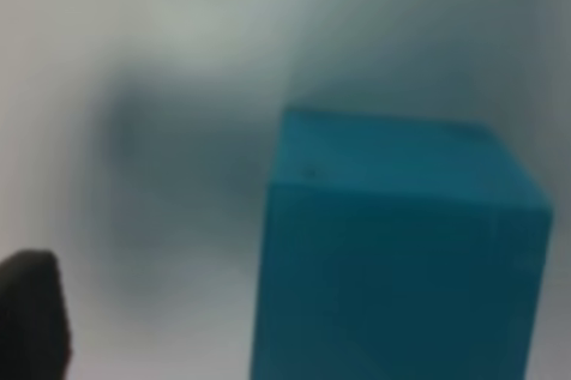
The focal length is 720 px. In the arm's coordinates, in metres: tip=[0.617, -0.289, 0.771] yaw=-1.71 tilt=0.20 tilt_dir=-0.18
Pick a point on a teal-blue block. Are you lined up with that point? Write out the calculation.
Teal-blue block: at (398, 247)
Where the gripper would land: (341, 282)
Error right in the image ≈ 0.007 m
Error up in the image ≈ 0.013 m
Image right, in the arm's axes = (cos(yaw), sin(yaw)) = (cos(-1.71), sin(-1.71)) = (-0.139, -0.990)
Image up, in the arm's axes = (-sin(yaw), cos(yaw)) = (0.990, -0.139)
Move = error right × image right + error up × image up = 0.007 × (-0.139, -0.990) + 0.013 × (0.990, -0.139) = (0.012, -0.009) m
Target = tip + move = (0.617, -0.289) + (0.012, -0.009) = (0.629, -0.298) m
Length of the move = √(0.012² + (-0.009)²) = 0.015 m
Lined up (within 0.02 m)? 0.015 < 0.02, so yes
